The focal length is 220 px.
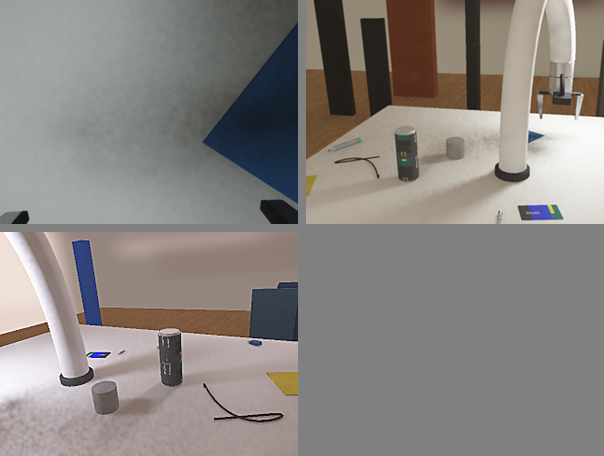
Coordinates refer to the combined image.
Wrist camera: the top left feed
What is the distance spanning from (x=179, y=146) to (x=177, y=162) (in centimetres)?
1.2

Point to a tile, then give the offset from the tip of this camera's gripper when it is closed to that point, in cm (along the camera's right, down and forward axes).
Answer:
(290, 116), offset (9.1, -3.8, 4.7)

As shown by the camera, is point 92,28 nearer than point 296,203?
Yes

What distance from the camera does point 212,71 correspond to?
0.132m

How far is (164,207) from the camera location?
15.8 centimetres

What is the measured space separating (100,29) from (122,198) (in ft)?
0.372

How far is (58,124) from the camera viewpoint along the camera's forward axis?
0.137 m

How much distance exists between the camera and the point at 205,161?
14.8 cm

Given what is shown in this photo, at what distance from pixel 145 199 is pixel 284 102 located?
112mm

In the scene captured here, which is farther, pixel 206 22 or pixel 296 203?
pixel 296 203

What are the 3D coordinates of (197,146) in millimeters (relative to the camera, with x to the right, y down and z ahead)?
(33, 23, 145)

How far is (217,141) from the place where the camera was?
14.2 centimetres

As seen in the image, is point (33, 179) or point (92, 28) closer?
point (92, 28)

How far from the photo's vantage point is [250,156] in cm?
14.6

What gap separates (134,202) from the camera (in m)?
0.156

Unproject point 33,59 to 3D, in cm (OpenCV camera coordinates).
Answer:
(-6.8, -3.0, 12.5)

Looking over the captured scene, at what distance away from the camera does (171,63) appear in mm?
129

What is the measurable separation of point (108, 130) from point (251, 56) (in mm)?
98
